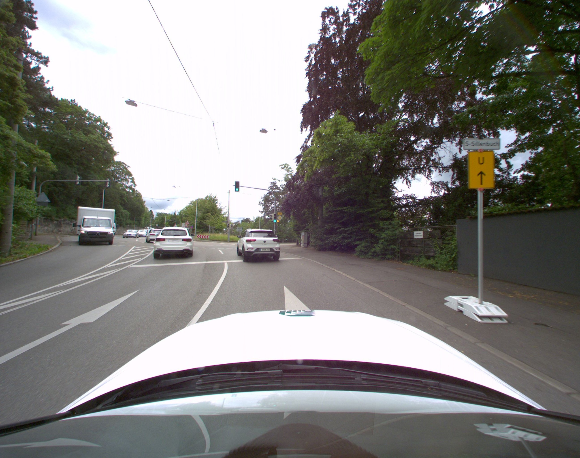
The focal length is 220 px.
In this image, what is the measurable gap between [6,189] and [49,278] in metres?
6.05

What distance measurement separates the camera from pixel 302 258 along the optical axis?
1151cm

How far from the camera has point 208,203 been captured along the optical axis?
188 feet

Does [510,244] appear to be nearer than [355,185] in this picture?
Yes

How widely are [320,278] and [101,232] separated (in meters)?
19.2

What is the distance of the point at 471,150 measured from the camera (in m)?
3.69

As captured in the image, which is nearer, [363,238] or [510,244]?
[510,244]

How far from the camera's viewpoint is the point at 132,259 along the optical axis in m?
10.7

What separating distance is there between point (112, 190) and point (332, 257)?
56.6 meters

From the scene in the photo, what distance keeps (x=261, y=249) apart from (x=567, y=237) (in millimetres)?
8914

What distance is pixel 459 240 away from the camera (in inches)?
294

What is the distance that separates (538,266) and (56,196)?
4442 centimetres

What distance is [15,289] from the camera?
598 cm

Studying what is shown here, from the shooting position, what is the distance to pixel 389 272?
7482 mm

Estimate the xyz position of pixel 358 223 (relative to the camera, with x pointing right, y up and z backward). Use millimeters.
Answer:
(3775, 243, -12761)

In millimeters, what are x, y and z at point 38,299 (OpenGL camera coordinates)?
(-6036, -1667, -5130)

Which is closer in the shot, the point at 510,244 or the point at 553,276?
the point at 553,276

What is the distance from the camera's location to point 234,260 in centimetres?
1081

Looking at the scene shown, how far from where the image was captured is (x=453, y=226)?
7741 millimetres

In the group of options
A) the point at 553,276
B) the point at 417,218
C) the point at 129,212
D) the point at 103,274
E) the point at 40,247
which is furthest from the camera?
the point at 129,212

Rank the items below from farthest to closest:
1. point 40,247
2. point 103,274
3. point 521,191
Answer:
point 40,247 → point 521,191 → point 103,274

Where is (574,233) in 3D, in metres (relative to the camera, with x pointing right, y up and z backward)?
(6.15, -0.13, -4.75)

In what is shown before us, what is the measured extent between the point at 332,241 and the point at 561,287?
10413 millimetres
